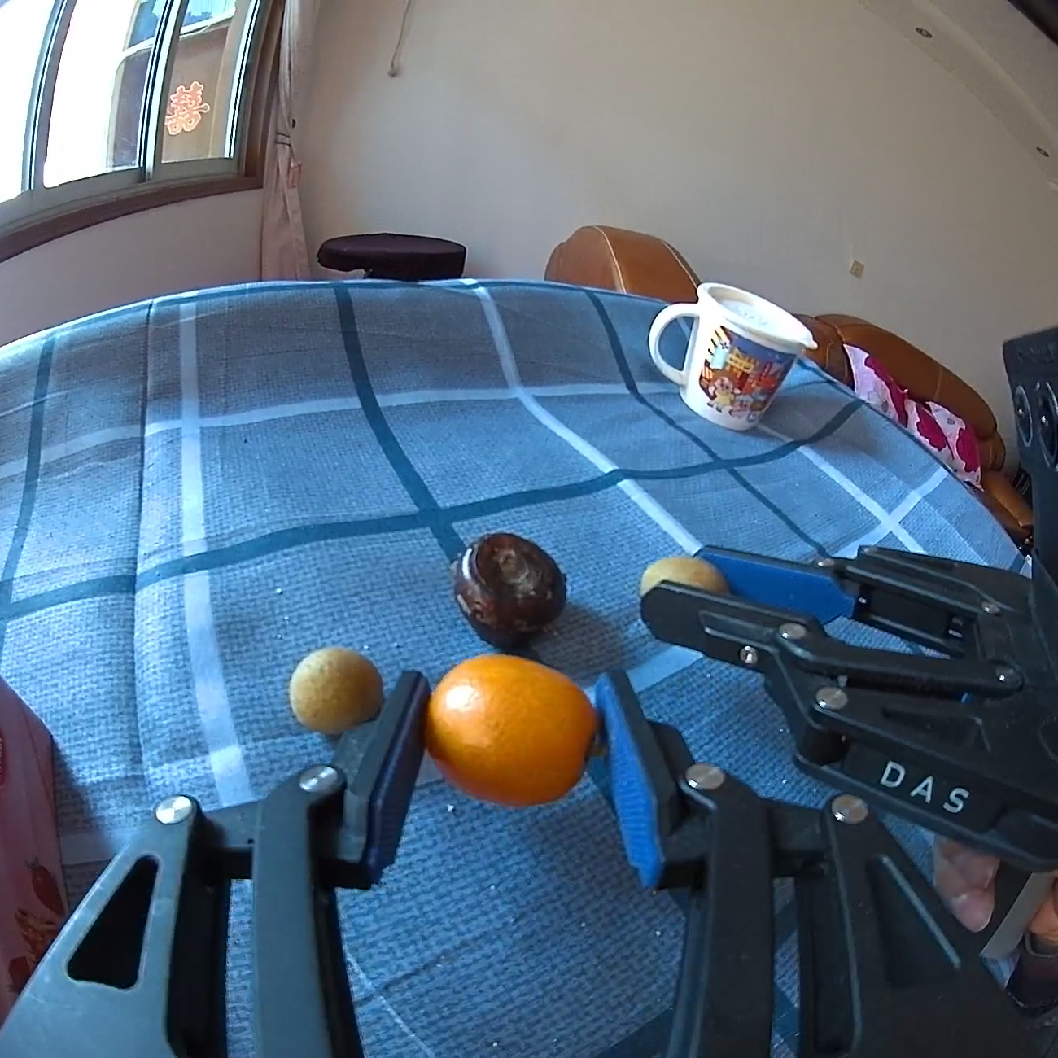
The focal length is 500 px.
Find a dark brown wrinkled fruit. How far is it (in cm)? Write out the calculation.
Location: (510, 588)
Endpoints: (466, 548), (546, 628)
Span in the image = sqrt((546 - 466)^2 + (628 - 548)^2) = 113 px
True span ≈ 3.9 cm
Depth = focal length * true span / span in the image = 500 * 3.9 / 113 = 17.3 cm
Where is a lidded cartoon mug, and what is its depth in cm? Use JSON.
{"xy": [738, 358], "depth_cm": 32.0}
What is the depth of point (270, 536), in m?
0.18
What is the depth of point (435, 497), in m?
0.23
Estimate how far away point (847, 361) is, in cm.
185.2
